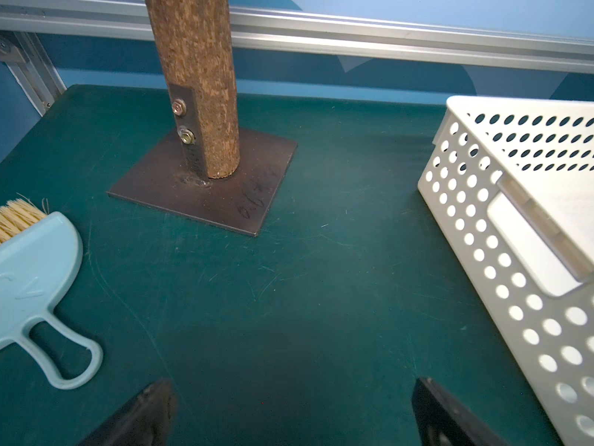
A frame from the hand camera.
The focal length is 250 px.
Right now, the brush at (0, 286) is 19.9 centimetres from the gripper tips.
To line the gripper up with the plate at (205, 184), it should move 8.3 centimetres to the left and 2.7 centimetres up.
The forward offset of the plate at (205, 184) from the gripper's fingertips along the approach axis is 16.8 centimetres.
